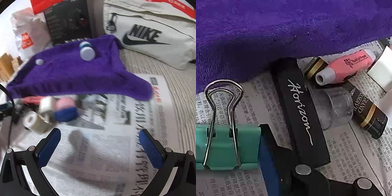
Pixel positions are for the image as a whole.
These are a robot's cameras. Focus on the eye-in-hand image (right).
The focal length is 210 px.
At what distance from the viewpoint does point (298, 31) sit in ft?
0.452

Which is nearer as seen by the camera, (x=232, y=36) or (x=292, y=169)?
(x=292, y=169)

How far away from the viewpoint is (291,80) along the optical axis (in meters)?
0.145

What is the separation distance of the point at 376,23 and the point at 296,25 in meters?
0.104

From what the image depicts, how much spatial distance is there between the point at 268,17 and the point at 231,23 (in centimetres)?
3.5

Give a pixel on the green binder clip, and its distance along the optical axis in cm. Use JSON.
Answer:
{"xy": [221, 147], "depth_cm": 10.4}

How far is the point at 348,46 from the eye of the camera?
0.191 meters

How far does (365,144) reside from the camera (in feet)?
0.500

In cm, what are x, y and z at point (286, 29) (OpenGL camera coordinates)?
(-0.3, 4.3, -13.2)

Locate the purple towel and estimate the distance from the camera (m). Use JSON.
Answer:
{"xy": [242, 16], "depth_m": 0.169}

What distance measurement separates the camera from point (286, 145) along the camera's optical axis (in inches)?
5.22

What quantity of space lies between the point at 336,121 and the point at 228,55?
8.3 centimetres

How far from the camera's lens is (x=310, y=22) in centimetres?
14.2

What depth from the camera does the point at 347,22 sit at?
0.162 m

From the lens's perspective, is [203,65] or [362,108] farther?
[362,108]

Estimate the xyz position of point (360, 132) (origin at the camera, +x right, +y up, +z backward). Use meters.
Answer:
(0.052, -0.027, -0.156)

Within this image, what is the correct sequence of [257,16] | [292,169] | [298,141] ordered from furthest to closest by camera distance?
[257,16], [298,141], [292,169]

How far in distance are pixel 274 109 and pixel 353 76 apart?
82 mm

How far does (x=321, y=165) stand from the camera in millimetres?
127
